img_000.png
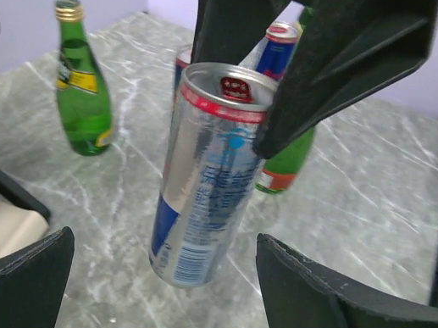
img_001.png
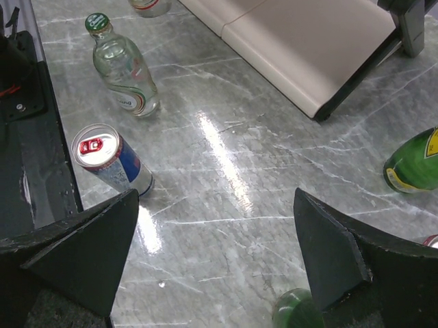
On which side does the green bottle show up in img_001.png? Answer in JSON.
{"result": "right"}
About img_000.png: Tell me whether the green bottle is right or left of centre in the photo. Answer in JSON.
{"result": "left"}
